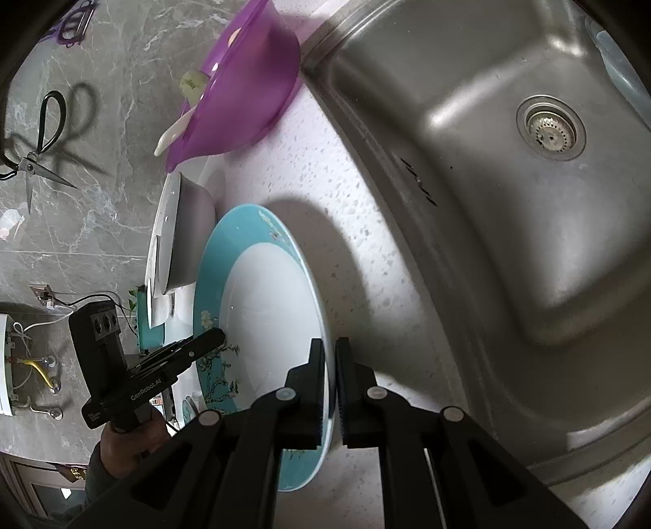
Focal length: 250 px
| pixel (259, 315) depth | 0.174 m |
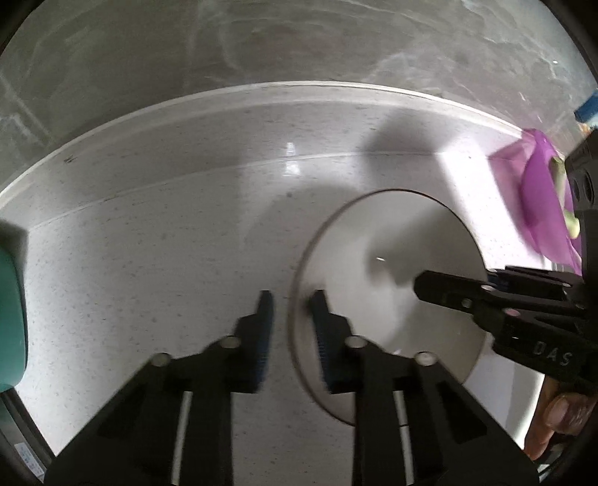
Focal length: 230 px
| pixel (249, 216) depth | 0.127 m |
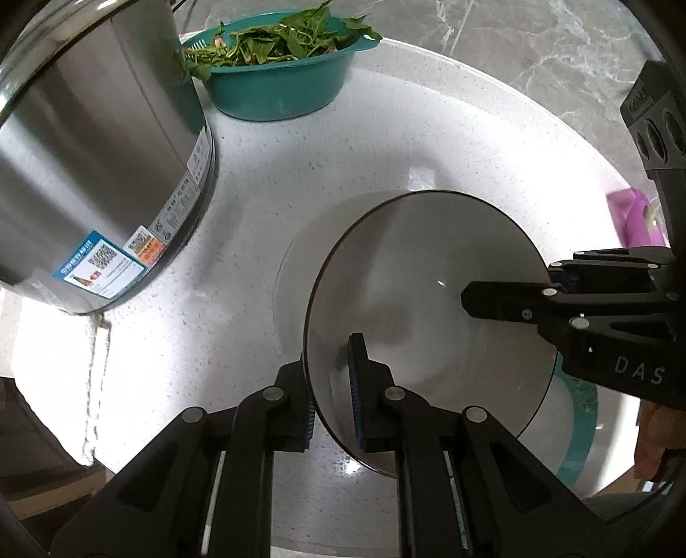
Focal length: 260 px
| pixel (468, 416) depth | 0.062 m |
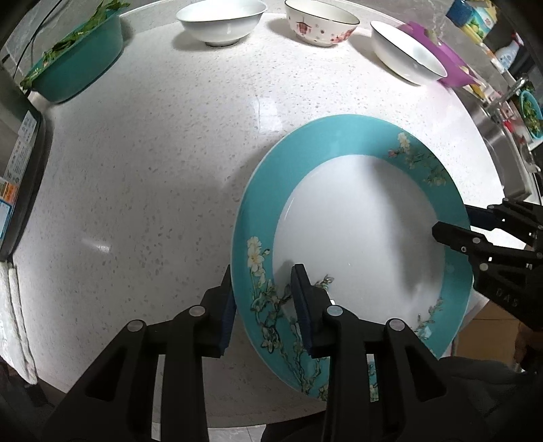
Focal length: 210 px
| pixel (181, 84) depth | 0.156 m |
